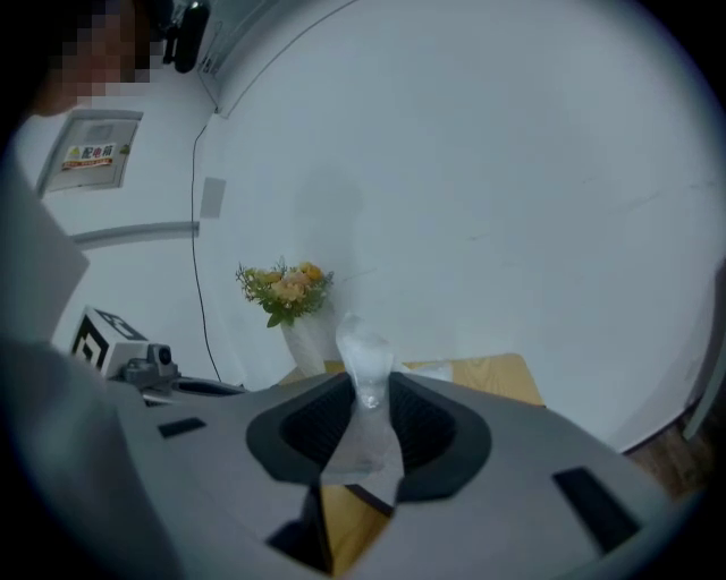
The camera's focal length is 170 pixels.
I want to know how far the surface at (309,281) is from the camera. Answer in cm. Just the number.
40.2
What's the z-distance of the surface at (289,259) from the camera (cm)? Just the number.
49.2
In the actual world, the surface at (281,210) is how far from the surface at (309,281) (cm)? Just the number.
26.4
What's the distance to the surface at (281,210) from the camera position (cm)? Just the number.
47.1
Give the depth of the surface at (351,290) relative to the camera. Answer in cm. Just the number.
41.5
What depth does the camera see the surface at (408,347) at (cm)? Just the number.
37.5
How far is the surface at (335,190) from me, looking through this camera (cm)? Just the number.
37.8
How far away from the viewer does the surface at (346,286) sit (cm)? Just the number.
41.9
